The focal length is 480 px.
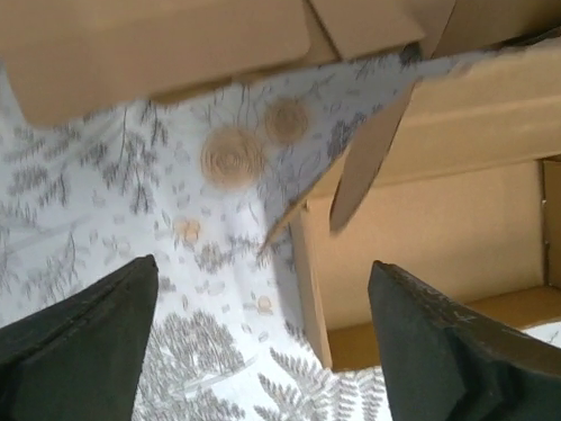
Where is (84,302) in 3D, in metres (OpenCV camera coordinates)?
(-0.042, 0.020, 0.103)

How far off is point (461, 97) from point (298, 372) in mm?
230

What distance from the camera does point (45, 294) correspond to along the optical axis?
283mm

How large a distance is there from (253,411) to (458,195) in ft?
0.641

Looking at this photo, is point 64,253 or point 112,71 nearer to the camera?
point 112,71

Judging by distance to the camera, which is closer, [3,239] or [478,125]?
[478,125]

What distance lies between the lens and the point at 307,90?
1.003 feet

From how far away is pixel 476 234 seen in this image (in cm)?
33.0

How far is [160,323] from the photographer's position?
295mm

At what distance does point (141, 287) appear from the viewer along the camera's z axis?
5.09 inches

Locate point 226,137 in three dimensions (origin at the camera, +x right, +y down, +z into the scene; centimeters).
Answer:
(-3.3, -4.5, 29.8)

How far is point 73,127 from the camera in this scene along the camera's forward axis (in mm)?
282

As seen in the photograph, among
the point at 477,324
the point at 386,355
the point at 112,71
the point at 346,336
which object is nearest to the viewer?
the point at 477,324

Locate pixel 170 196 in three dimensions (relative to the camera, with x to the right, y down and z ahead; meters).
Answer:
(-0.067, -0.009, 0.294)

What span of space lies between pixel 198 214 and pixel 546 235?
23.7 cm

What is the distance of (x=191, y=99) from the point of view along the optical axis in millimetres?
293

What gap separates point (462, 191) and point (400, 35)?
11.3 cm

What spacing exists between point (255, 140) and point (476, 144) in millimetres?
137

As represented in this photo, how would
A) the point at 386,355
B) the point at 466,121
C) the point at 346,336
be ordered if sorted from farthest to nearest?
the point at 346,336 > the point at 466,121 > the point at 386,355

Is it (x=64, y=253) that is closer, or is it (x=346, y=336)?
(x=64, y=253)

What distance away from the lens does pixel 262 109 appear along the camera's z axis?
0.988 ft

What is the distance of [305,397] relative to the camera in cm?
31.3

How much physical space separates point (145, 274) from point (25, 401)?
0.066 meters
